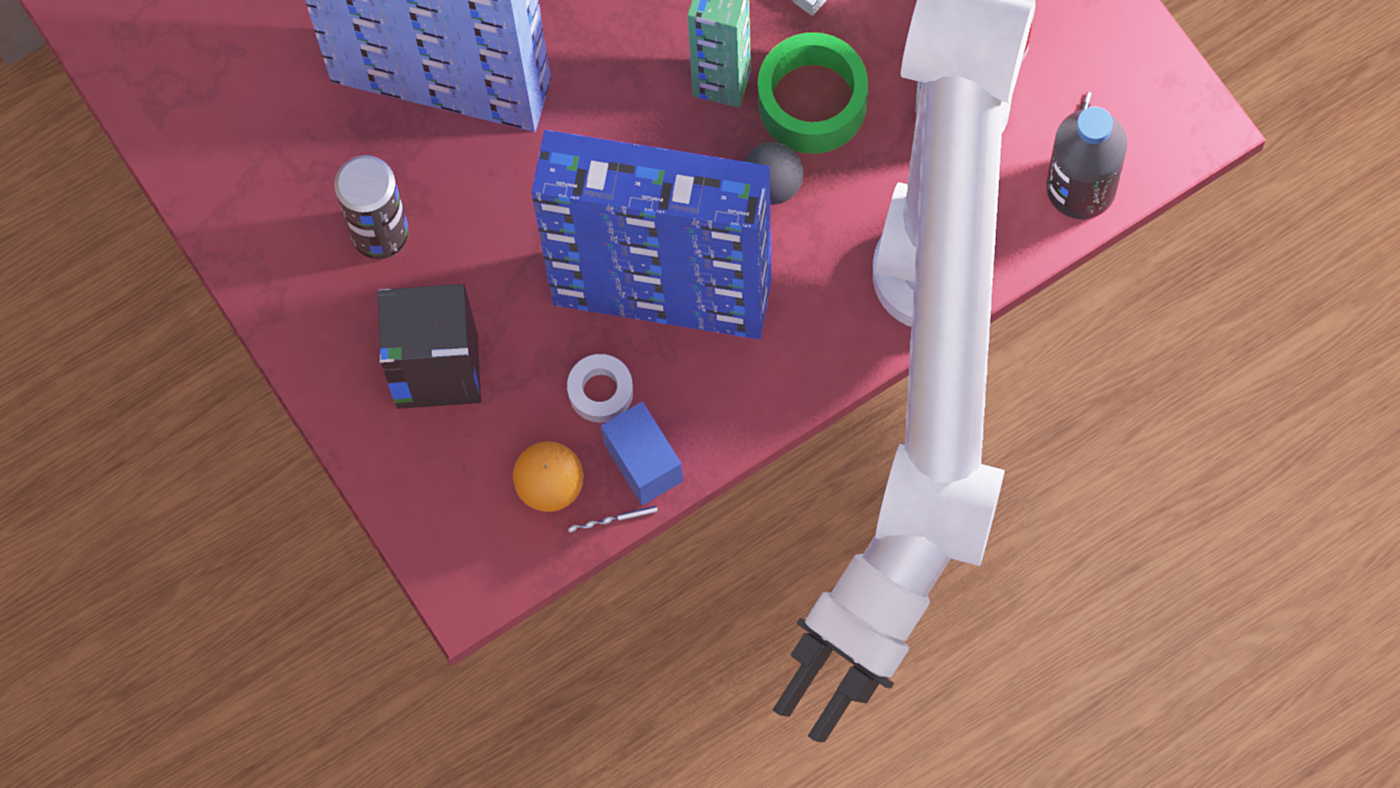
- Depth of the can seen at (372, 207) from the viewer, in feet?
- 10.5 ft
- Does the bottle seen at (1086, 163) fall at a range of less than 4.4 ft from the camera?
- nope
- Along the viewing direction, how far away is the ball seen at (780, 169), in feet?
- 10.8 ft
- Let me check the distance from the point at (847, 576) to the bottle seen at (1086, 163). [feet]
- 1.5 ft
